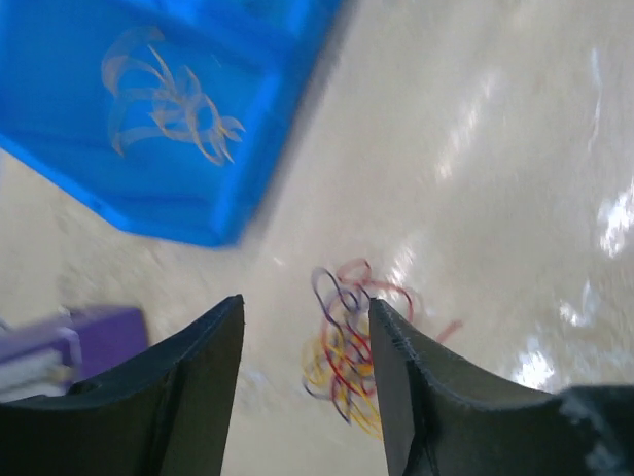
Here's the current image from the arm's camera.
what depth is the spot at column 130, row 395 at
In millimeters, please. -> 66 millimeters
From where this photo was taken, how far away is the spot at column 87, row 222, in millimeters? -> 456 millimeters
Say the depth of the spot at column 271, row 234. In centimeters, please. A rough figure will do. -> 35 centimeters
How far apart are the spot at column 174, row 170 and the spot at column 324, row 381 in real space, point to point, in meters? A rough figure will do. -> 0.24 meters
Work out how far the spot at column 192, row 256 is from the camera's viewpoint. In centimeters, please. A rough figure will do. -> 39 centimeters
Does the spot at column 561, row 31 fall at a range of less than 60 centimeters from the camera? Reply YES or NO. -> YES
